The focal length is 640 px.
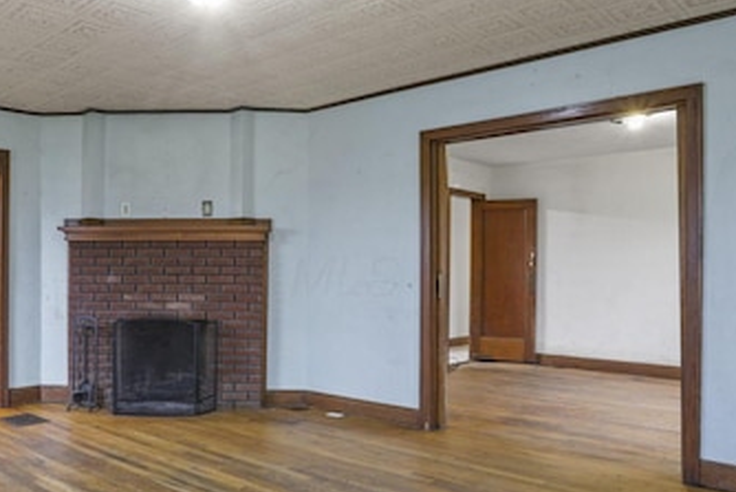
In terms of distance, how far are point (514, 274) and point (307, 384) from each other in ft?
13.8

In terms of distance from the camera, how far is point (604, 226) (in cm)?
823

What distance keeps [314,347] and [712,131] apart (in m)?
3.11

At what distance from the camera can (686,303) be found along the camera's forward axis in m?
3.88

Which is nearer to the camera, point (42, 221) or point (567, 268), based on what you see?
point (42, 221)

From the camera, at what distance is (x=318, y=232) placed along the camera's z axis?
538 cm

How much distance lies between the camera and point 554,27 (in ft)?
12.7

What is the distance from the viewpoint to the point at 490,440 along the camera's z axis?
14.9 feet

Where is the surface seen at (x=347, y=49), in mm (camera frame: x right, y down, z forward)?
(-158, -1217, 4057)

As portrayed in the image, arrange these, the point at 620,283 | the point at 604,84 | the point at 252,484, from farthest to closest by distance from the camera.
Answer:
the point at 620,283 → the point at 604,84 → the point at 252,484

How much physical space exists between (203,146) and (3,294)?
6.93ft

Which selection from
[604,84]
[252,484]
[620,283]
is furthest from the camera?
[620,283]

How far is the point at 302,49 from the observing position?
401 centimetres

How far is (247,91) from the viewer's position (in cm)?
488

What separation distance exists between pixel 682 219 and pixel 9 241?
15.9 feet

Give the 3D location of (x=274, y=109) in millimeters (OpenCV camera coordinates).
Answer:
(-820, -1155, 5389)

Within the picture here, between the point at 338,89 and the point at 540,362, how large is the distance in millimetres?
5004

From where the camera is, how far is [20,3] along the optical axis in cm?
310

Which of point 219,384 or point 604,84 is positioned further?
point 219,384

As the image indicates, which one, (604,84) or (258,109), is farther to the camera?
(258,109)

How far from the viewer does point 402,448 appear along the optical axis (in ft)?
13.8

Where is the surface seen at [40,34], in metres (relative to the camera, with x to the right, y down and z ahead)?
(-1.92, -1.24, 3.50)

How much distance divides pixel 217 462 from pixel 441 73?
3.03 m
